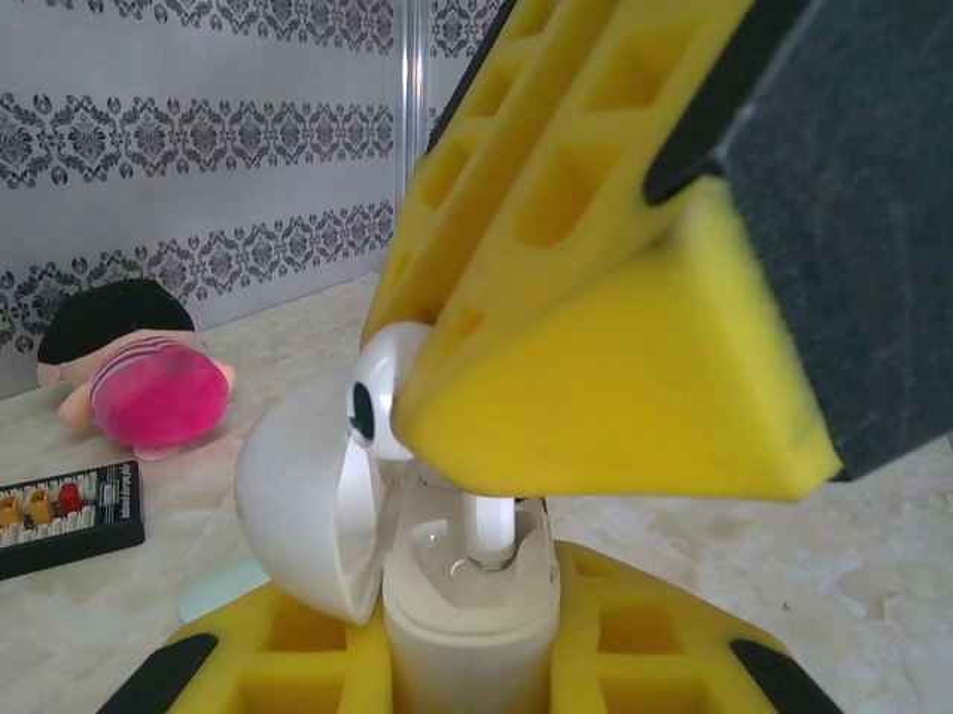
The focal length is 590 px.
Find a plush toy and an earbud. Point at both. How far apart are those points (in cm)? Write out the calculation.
Plush toy: pixel (121, 341), depth ≈ 44.3 cm
Earbud: pixel (384, 360), depth ≈ 6.1 cm
Gap in the image plane ≈ 25.5 cm
Depth gap = 44.3 − 6.1 = 38.2 cm
Total distance = √(gap in the image plane² + depth gap²) = √(25.5² + 38.2²) = 45.9 cm
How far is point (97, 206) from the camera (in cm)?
52.2
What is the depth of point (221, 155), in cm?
62.1
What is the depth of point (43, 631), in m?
0.28
